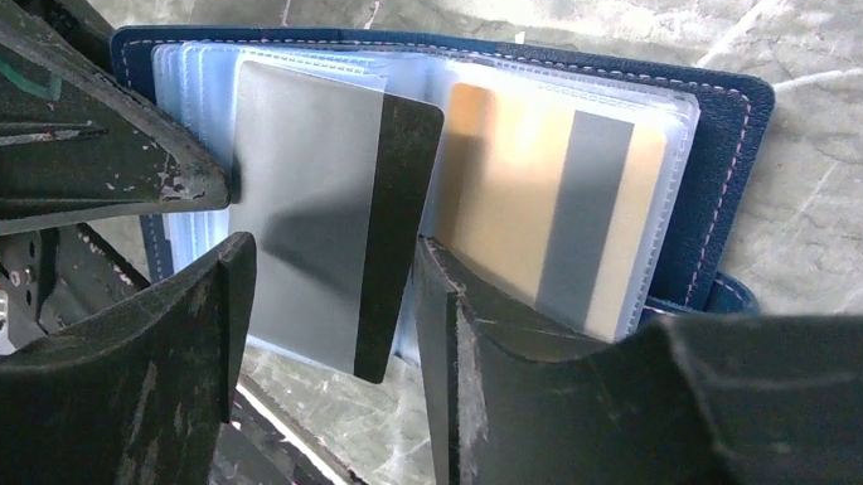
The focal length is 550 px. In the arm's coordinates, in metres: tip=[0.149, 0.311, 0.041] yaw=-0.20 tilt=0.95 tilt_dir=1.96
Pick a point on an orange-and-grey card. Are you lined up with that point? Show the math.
Orange-and-grey card: pixel (553, 192)
Spot straight below the gripper: (332, 248)
Gap right in the image ≈ 0.056 m
Gap up in the image ≈ 0.020 m
Image right, in the arm's axes = (cos(yaw), sin(yaw)) = (cos(-0.20), sin(-0.20)) = (0.980, -0.199)
Image up, in the arm's axes = (-sin(yaw), cos(yaw)) = (0.199, 0.980)
Move = gap right × image right + gap up × image up = 0.056 × (0.980, -0.199) + 0.020 × (0.199, 0.980) = (0.059, 0.008) m
Goal = tip + move = (0.149, 0.311) + (0.059, 0.008) = (0.208, 0.319) m
Length of the move = √(0.059² + 0.008²) = 0.060 m
Lined up (within 0.02 m)? 0.060 ≥ 0.02, so no
